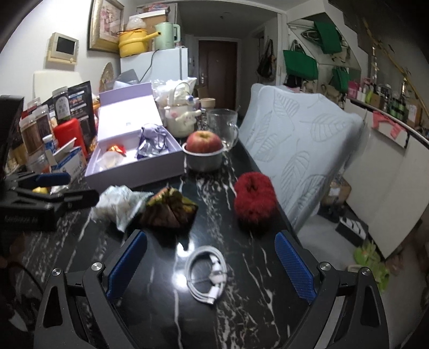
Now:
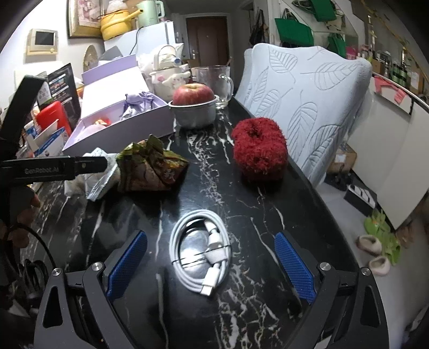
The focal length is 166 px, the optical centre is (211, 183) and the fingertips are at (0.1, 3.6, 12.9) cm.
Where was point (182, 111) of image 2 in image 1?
[194, 156]
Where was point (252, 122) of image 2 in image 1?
[251, 178]
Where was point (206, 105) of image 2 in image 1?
[215, 155]
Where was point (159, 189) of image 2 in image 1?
[176, 226]
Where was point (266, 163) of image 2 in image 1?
[257, 216]
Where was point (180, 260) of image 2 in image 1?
[192, 281]
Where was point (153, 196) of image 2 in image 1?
[170, 231]
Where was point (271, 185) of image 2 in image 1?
[260, 230]
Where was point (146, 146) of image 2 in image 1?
[171, 197]
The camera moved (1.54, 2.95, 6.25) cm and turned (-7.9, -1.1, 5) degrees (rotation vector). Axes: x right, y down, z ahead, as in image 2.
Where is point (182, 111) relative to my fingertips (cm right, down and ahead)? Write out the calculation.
Same point in image 1: (194, 156)
Lens distortion: too large to triangulate
Depth by eye ~ 26.2 cm
Right of the camera ~ -4.8 cm
Down from the camera ~ -12.4 cm
From the fingertips = (right, down, depth) - fingertips = (-4.8, -12.4, 26.2) - (0.1, 3.6, 12.9) = (-4.9, -16.0, 13.3) cm
Between the fingers? no
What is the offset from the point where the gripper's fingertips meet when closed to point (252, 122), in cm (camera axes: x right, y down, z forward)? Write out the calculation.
Same point in image 1: (251, 178)
Lens distortion: too large to triangulate
Depth by eye ~ 20.8 cm
Right of the camera ~ 5.6 cm
Down from the camera ~ -8.1 cm
From the fingertips = (right, down, depth) - fingertips = (5.6, -8.1, 20.8) - (0.1, 3.6, 12.9) = (5.5, -11.7, 7.9) cm
Between the fingers? no
